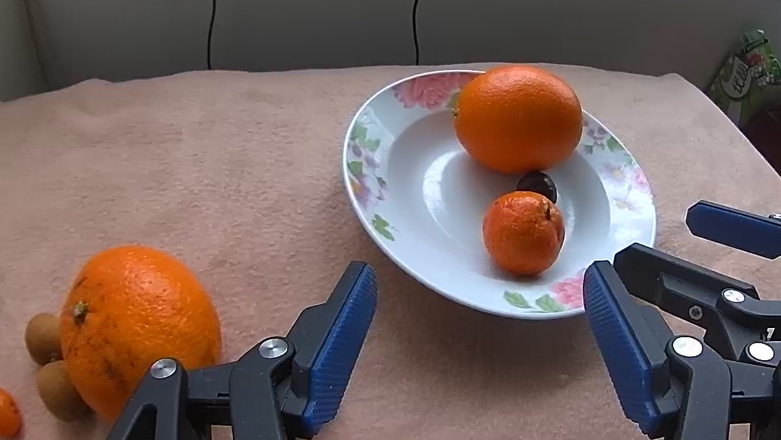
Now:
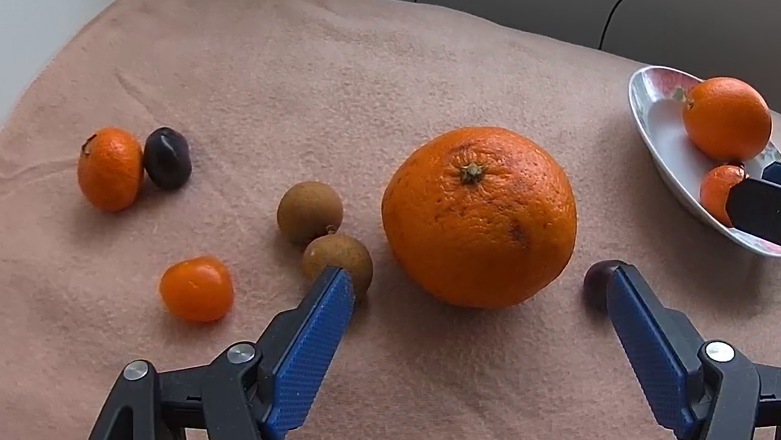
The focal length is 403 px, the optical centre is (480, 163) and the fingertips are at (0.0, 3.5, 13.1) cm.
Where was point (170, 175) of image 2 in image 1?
out of view
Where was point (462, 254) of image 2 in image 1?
[86, 389]
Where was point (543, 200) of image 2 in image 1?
[126, 337]
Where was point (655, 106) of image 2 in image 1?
[414, 128]
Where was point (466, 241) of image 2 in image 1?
[82, 380]
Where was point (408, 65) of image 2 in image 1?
[134, 159]
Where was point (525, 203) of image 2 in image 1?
[111, 343]
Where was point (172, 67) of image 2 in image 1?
out of view
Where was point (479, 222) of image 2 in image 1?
[85, 363]
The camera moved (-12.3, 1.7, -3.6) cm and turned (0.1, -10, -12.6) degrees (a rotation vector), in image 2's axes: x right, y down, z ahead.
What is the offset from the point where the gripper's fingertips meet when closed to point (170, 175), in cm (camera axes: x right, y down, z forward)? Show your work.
In image 1: out of view, so can't triangulate
Depth by eye ≈ 13.7 cm
Right of the camera ≈ -13.5 cm
Down from the camera ≈ 0.5 cm
From the fingertips = (right, down, depth) − fingertips = (-13.5, 0.5, 13.7) − (0.0, 3.5, 13.1) = (-13.5, -3.0, 0.6) cm
Would closing now pinch that exact spot? no
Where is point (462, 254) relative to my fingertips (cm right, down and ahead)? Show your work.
In image 1: (86, 389)
Lens distortion: too large to triangulate
Depth by eye ≈ 12.3 cm
Right of the camera = (x − centre x) × depth ÷ focal length = (462 − 480) × 12.3 ÷ 403 = -0.5 cm
Down from the camera = (y − centre y) × depth ÷ focal length = (254 − 163) × 12.3 ÷ 403 = 2.8 cm
From the fingertips = (right, down, depth) − fingertips = (-0.5, 2.8, 12.3) − (0.0, 3.5, 13.1) = (-0.5, -0.7, -0.8) cm
Would closing now pinch that exact spot? yes
